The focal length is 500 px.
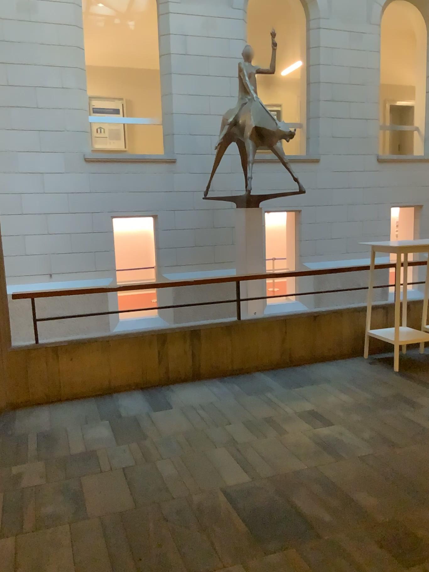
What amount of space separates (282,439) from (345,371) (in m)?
1.59

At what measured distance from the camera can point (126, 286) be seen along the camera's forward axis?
4.51 meters

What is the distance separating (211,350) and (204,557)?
2.52 metres

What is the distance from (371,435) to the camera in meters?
3.36

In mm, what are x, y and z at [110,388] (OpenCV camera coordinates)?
(-915, 897, 4394)

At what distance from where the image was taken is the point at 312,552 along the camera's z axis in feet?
7.39

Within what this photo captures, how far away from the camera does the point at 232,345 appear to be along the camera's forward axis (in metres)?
4.77

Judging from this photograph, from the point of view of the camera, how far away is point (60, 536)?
7.92ft

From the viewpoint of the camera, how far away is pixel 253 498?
8.79 ft

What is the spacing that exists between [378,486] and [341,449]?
1.50ft

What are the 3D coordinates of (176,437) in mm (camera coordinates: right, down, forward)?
(-264, 1043, 3441)

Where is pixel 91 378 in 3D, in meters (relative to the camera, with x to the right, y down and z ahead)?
(-1.06, 0.80, 4.33)

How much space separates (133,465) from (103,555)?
0.79 meters

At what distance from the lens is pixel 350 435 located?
11.1 ft

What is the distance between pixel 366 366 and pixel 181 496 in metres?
2.70

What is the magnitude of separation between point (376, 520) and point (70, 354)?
9.06 feet

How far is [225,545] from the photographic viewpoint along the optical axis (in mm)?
2322

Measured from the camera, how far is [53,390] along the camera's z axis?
166 inches
